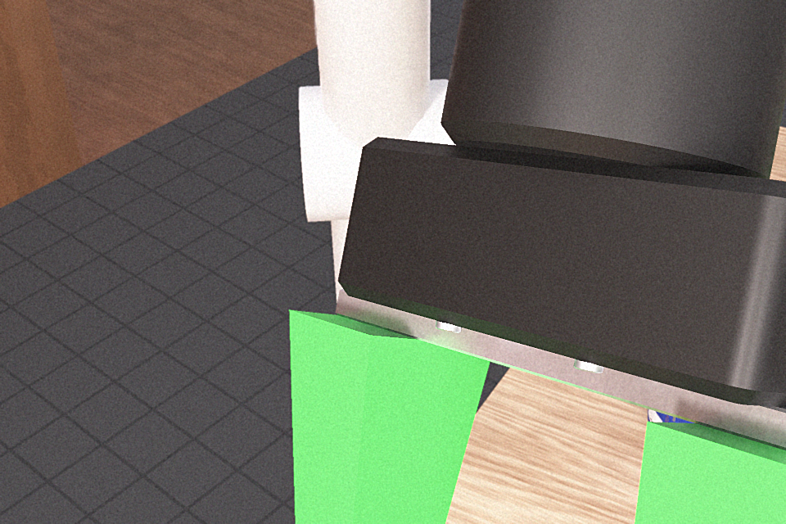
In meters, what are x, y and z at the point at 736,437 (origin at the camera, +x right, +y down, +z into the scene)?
(0.053, 0.027, 0.177)

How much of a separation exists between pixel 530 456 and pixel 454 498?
0.044m

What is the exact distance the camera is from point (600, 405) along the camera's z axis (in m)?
0.570

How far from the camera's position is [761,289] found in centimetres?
16.6

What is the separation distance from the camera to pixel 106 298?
25.48 inches

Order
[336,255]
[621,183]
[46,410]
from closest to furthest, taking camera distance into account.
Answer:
[621,183], [336,255], [46,410]

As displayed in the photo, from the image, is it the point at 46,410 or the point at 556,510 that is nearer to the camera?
the point at 556,510

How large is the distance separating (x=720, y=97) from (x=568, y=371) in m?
0.054

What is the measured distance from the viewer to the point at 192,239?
69.0cm

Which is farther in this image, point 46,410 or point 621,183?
point 46,410

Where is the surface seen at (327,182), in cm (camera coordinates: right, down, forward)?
(-2.6, -3.2, 46.2)

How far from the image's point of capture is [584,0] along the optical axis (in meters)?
0.183

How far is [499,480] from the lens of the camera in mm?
533

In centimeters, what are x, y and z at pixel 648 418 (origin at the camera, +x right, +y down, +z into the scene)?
(12.2, 7.5, 55.3)

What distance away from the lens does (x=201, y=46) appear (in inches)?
103.74

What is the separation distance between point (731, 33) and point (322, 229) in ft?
1.705

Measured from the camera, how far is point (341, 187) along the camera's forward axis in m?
0.463

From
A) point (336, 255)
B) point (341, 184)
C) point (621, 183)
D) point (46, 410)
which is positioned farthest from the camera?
point (46, 410)

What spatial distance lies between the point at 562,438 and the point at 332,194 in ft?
0.577

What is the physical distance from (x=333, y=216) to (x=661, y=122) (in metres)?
0.305

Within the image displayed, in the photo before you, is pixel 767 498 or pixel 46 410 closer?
pixel 767 498

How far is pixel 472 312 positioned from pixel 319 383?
0.047 metres

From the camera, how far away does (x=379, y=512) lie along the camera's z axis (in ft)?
0.772
